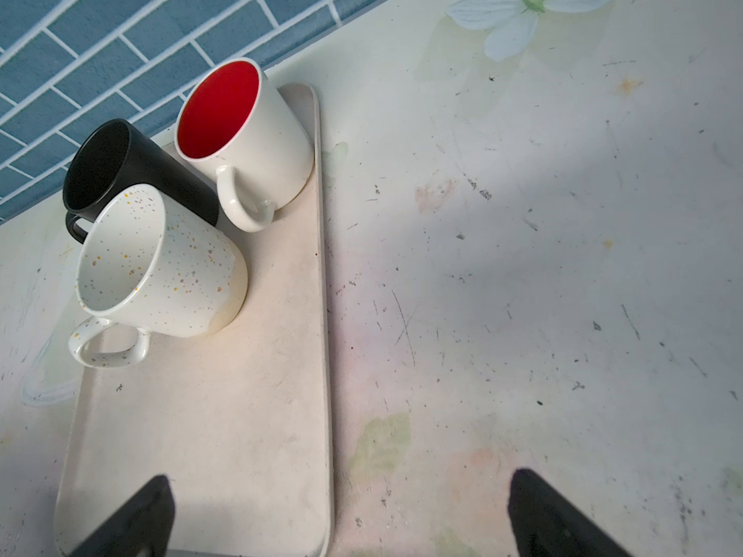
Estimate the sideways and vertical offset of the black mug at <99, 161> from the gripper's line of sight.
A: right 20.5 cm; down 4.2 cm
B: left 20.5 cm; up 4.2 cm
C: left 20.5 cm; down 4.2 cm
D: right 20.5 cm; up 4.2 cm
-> B
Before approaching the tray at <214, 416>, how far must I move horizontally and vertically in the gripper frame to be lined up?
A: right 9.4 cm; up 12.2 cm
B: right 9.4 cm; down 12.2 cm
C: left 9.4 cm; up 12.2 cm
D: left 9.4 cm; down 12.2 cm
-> D
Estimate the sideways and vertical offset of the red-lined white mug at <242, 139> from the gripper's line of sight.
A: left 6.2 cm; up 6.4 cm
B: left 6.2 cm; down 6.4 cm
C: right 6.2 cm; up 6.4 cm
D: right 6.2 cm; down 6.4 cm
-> A
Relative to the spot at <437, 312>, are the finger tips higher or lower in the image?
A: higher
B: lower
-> B
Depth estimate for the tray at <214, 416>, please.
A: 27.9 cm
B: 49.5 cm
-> A
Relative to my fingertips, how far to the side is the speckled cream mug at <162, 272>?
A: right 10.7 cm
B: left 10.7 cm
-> B
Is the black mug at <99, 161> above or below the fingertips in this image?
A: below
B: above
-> B
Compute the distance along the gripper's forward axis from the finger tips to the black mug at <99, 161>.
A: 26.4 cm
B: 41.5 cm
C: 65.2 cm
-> A
